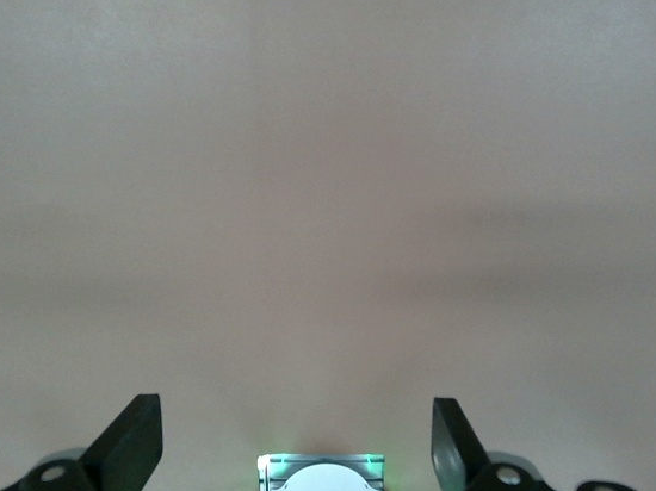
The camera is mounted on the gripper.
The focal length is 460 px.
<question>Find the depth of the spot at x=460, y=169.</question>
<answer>The camera is 0.577 meters from the spot at x=460, y=169.</answer>
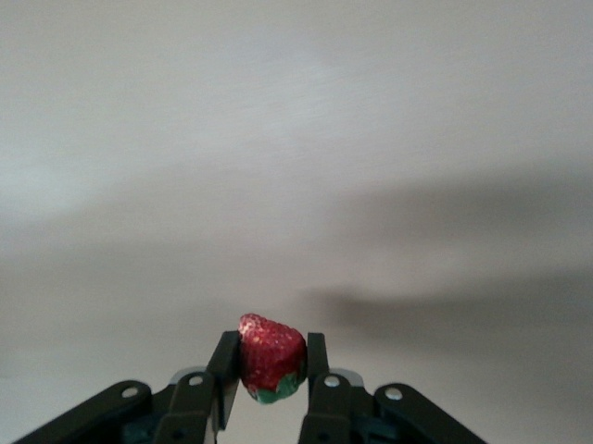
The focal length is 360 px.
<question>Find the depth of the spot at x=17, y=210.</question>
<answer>The camera is 0.272 meters from the spot at x=17, y=210.</answer>
